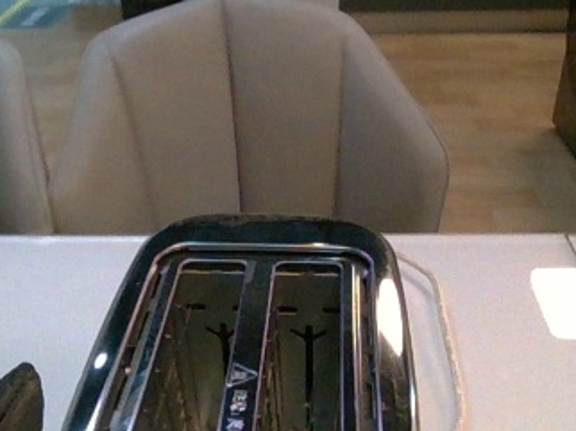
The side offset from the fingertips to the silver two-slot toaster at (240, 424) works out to two centimetres to the left.
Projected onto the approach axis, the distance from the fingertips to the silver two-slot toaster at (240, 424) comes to fifteen centimetres.
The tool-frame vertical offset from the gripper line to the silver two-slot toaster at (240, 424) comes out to fifteen centimetres down.
